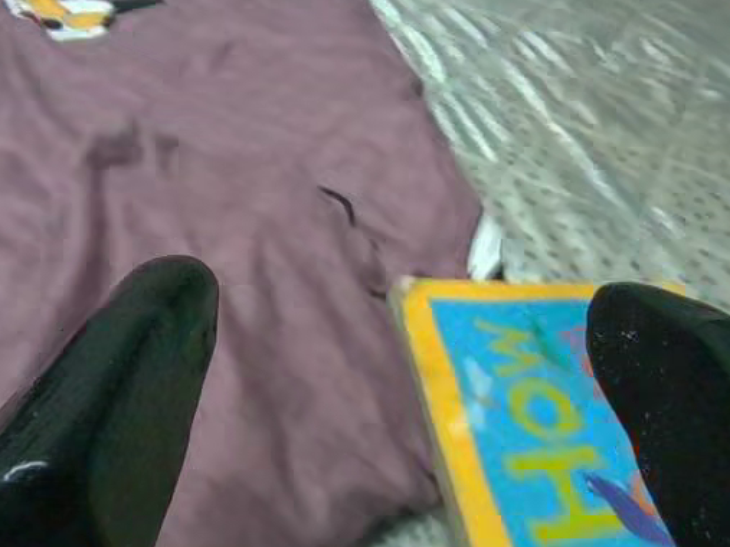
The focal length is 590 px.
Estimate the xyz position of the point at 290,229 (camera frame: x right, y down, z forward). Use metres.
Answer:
(-0.033, -0.019, 0.261)

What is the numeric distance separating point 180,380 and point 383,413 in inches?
6.13

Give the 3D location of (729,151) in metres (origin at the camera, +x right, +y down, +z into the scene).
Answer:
(0.312, -0.104, 0.498)

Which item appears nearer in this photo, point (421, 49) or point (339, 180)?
point (339, 180)

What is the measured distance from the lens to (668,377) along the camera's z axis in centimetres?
8.0

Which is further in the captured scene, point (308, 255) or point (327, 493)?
point (308, 255)

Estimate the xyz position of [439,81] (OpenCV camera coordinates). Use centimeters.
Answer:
(6.8, -17.4, 52.7)

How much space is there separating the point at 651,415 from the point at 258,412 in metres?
0.145

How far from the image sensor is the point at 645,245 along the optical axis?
0.394 metres

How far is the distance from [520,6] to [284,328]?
61.3cm

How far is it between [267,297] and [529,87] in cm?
40.5

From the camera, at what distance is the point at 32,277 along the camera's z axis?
0.716 ft

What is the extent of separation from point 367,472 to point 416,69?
0.417m

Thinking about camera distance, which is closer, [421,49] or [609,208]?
[609,208]

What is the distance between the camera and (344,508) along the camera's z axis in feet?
0.691

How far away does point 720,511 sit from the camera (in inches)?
2.72

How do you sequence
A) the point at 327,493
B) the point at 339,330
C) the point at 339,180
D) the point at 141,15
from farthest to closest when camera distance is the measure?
the point at 141,15 → the point at 339,180 → the point at 339,330 → the point at 327,493

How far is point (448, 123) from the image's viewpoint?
47.6cm

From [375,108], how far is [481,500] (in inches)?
11.11

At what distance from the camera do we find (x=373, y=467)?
0.218m

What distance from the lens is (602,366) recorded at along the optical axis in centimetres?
9.9

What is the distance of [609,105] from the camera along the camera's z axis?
21.01 inches

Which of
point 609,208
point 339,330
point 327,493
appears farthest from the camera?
point 609,208
